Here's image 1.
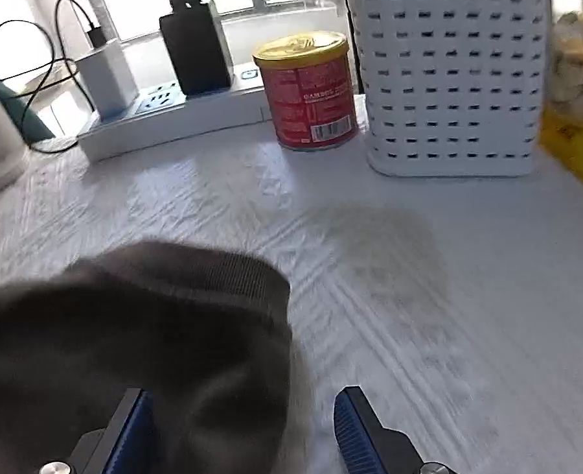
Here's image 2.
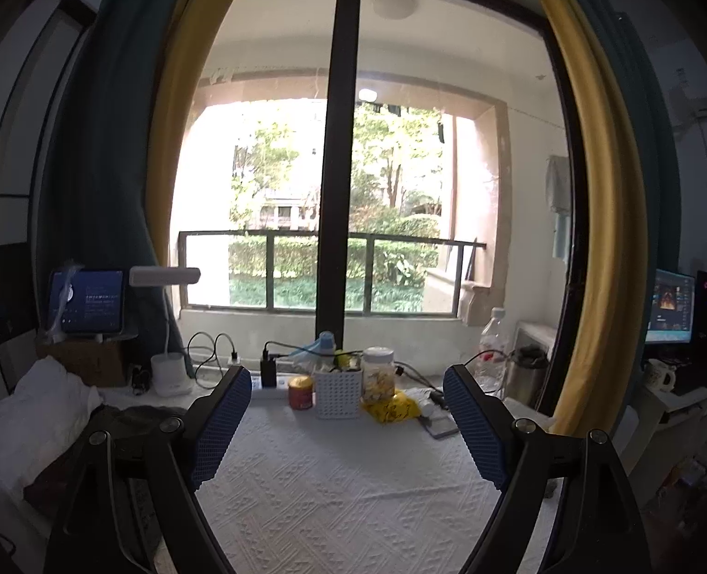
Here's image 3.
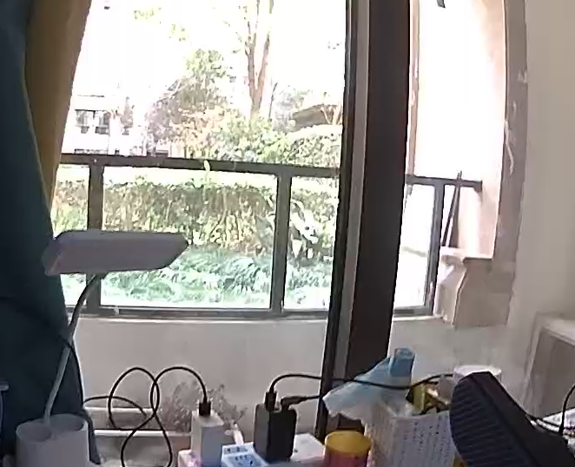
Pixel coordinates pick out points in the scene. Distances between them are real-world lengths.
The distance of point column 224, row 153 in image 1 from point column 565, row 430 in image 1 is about 0.240 metres.
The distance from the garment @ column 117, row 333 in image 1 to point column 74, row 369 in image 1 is 0.023 metres.
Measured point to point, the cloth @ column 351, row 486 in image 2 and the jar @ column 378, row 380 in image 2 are 0.237 metres apart.
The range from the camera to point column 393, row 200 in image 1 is 0.194 metres.
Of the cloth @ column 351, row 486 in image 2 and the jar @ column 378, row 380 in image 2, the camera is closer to the cloth.
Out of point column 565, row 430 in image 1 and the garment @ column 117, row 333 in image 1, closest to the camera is point column 565, row 430 in image 1.
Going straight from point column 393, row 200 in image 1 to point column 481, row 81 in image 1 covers 0.075 metres.
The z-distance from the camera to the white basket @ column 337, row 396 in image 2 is 0.545 metres.
